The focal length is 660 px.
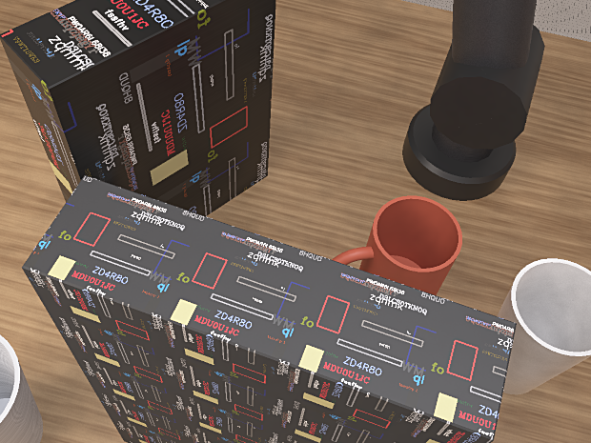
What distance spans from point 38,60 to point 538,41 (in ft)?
1.309

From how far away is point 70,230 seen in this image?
278 mm

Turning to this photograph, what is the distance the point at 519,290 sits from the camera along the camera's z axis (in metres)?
0.490

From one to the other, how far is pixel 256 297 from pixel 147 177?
10.34 inches

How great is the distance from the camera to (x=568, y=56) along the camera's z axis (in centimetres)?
75.9

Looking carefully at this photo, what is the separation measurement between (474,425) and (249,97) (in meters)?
0.347

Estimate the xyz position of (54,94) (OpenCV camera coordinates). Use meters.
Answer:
(-0.139, -0.073, 0.385)

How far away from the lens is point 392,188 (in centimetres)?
63.8

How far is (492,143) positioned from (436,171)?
2.48 inches

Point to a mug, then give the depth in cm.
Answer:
[410, 243], 57.1 cm

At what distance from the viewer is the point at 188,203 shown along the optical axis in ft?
1.865

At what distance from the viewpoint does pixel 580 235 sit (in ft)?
2.041

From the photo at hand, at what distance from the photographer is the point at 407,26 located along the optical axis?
2.523 ft

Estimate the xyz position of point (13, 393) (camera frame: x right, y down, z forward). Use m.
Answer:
(-0.172, 0.106, 0.401)

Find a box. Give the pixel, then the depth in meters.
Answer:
(269, 357), 0.253 meters

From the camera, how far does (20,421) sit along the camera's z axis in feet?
1.389
